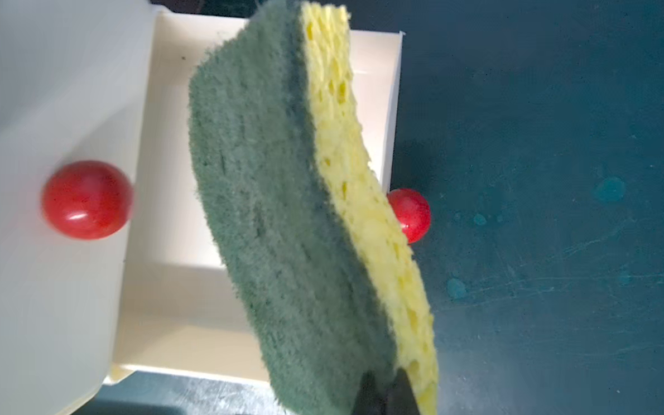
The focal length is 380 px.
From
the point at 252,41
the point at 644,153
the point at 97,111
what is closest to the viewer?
the point at 252,41

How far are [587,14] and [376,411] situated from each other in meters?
0.275

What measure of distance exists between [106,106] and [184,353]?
0.451ft

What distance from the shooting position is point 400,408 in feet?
0.263

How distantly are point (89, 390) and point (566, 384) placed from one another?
277 millimetres

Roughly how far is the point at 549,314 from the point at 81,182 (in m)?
0.269

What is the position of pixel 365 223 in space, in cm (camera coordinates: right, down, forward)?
(0.9, 0.3, 9.4)

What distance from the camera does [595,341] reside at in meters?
0.233

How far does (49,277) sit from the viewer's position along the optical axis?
171 millimetres

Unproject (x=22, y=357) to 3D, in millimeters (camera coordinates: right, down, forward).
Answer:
(-119, 54, 164)

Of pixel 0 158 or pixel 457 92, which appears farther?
pixel 457 92

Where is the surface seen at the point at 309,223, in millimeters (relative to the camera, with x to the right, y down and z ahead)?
(-5, 3, 92)

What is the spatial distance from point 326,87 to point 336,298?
49 millimetres

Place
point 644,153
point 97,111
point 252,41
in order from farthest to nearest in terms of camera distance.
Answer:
point 644,153 → point 97,111 → point 252,41

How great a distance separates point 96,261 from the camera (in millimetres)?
195

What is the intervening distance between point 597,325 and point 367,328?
0.747ft

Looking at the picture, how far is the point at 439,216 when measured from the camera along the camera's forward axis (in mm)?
252

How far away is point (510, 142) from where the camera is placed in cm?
24.2

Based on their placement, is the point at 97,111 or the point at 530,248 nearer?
the point at 97,111

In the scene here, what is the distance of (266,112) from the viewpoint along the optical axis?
0.096m

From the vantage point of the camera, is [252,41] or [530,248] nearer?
[252,41]

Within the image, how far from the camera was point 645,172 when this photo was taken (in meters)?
0.225

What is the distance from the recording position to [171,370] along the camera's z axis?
22.2 cm
